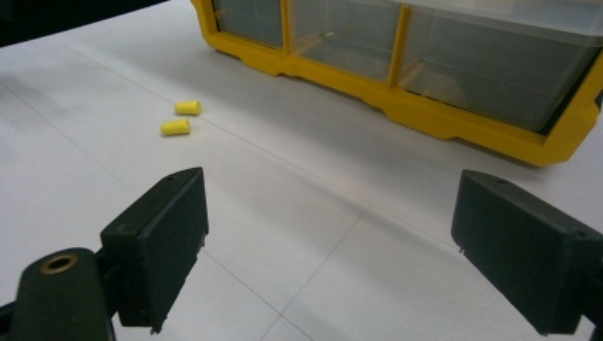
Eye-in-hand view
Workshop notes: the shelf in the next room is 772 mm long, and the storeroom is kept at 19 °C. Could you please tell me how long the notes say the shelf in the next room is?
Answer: The shelf in the next room is 772 mm long.
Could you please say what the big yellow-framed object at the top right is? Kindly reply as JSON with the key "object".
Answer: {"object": "storage organizer"}
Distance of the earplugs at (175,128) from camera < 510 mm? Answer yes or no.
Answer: Yes.
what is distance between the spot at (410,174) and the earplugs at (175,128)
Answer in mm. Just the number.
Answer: 198
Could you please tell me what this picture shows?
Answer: Two small yellow cylinders lie on a pale surface with thin lines, near a yellow-framed organizer with clear compartments, with dark gripper fingers at either side.
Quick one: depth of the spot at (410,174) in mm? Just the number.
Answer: 232
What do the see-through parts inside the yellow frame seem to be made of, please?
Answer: They seem to be made of clear plastic.
